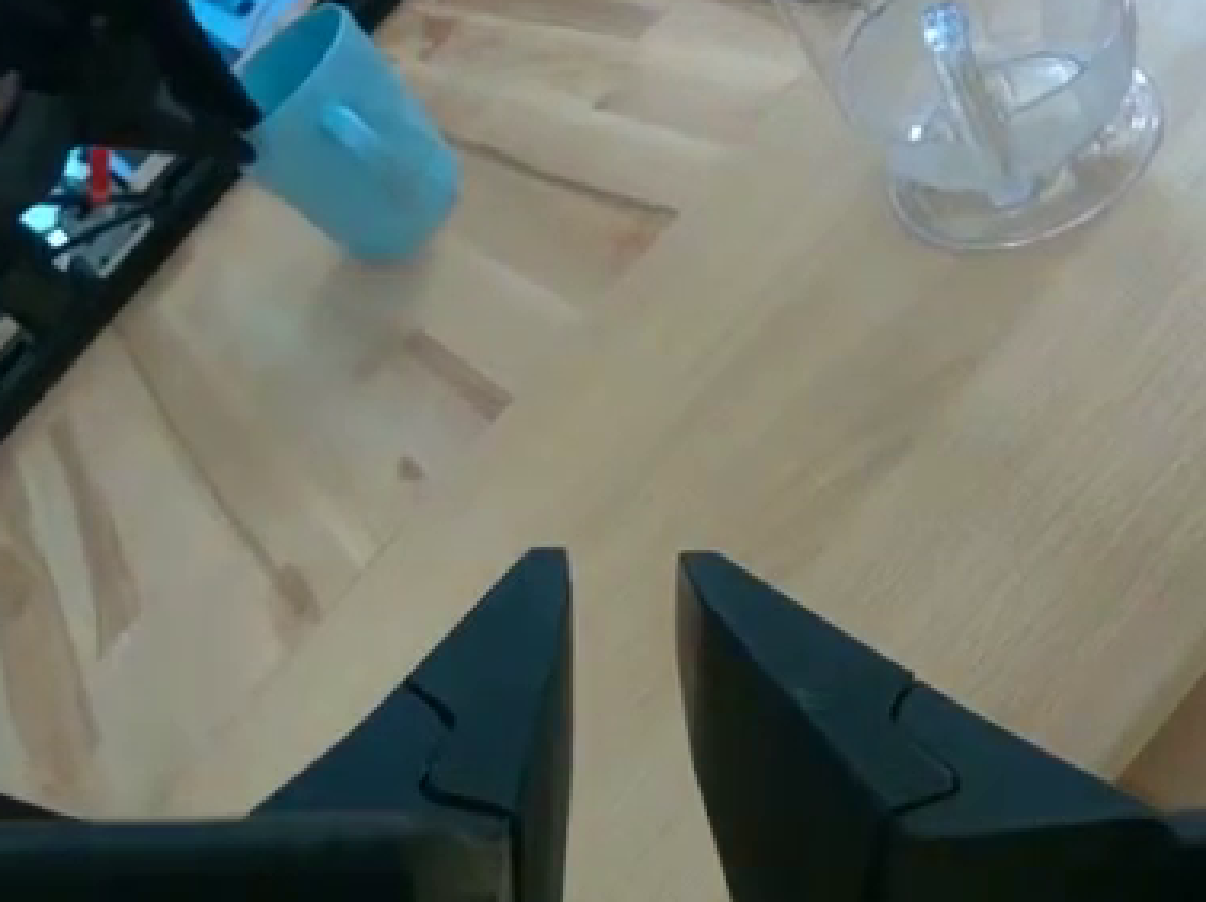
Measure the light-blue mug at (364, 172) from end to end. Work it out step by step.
Actual size ~ 12.4 cm
Edges: (263, 46), (420, 243)
Size in the image = sqrt((420 - 263)**2 + (243 - 46)**2) = 252 px
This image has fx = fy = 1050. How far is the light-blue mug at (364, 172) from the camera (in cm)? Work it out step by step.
Depth = focal length * actual size / size in the image = 1050 * 12.4 / 252 = 51.7 cm
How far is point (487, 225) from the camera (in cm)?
49.2
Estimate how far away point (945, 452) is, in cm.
23.6
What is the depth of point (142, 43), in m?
0.394
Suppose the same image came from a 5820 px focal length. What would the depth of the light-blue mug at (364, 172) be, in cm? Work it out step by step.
Depth = focal length * actual size / size in the image = 5820 * 12.4 / 252 = 286.4 cm
